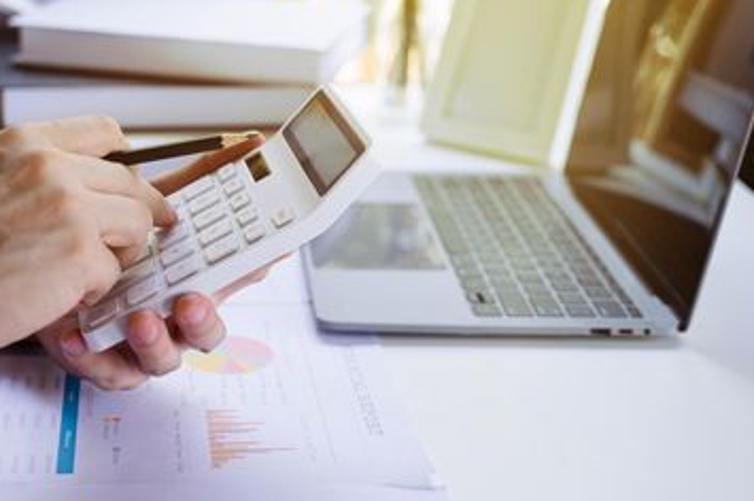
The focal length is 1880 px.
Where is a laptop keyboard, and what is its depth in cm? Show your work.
Position in the image: (519, 249)
Endpoints: (415, 179), (638, 317)
Apparent size = √((638 − 415)² + (317 − 179)²) = 262 px
Actual size ≈ 14.3 cm
Depth = focal length × actual size ÷ apparent size = 1880 × 14.3 ÷ 262 = 102.6 cm
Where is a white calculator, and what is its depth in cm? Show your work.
Position in the image: (245, 215)
Endpoints: (86, 336), (360, 128)
Apparent size = √((360 − 86)² + (336 − 128)²) = 344 px
Actual size ≈ 15.5 cm
Depth = focal length × actual size ÷ apparent size = 1880 × 15.5 ÷ 344 = 84.7 cm
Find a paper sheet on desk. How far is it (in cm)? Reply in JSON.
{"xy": [143, 427], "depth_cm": 83.8}
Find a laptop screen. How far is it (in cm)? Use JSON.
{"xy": [672, 105], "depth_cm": 102.5}
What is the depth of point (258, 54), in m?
1.211
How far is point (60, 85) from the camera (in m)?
1.198
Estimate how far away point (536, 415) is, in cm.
86.9
